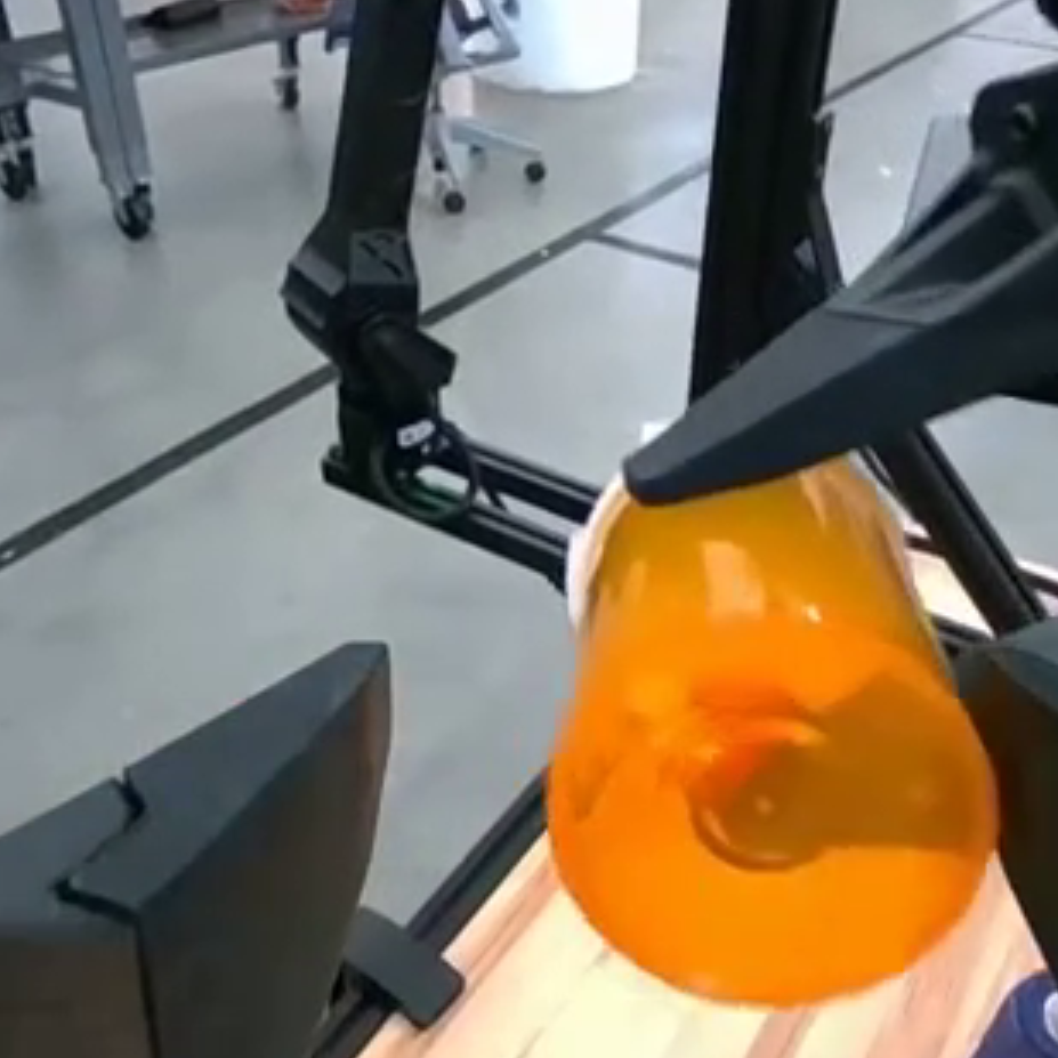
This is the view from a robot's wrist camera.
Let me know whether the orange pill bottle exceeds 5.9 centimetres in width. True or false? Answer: false
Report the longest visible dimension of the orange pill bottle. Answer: 5.0 centimetres
